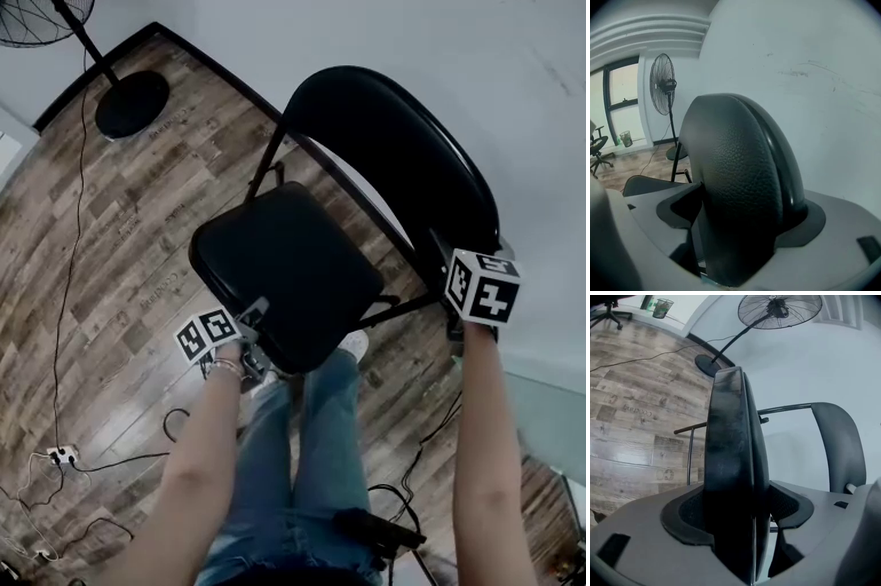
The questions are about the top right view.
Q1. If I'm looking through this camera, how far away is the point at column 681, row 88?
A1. 118.1 cm

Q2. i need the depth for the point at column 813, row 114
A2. 16.7 cm

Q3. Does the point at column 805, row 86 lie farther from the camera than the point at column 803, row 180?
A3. no

